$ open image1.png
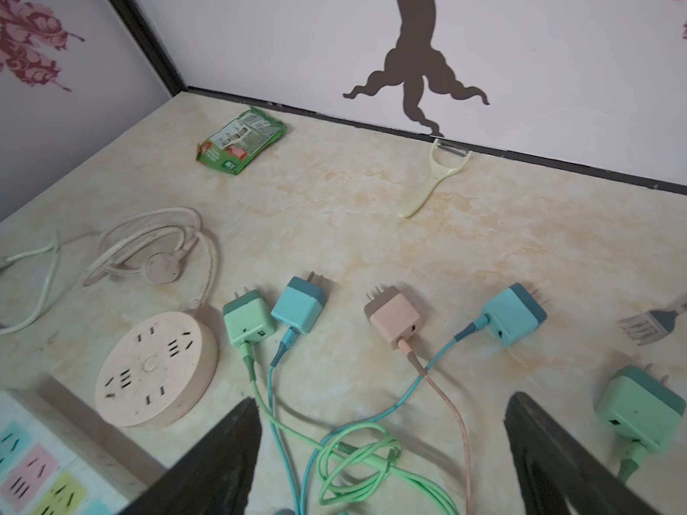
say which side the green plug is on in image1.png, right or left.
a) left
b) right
b
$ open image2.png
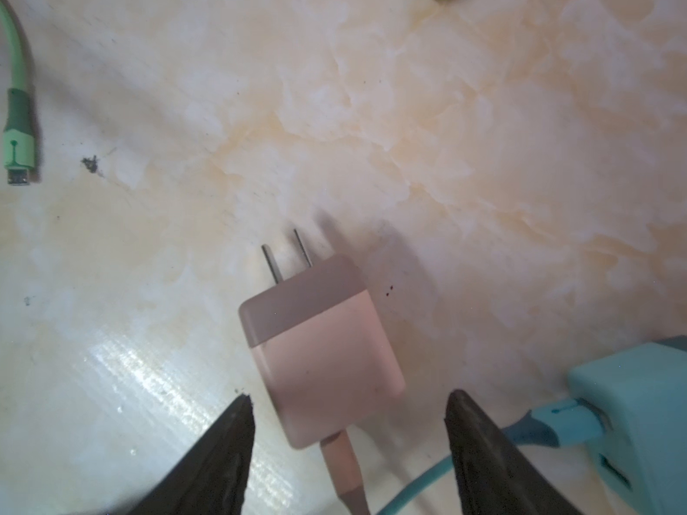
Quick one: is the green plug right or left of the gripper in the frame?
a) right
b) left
b
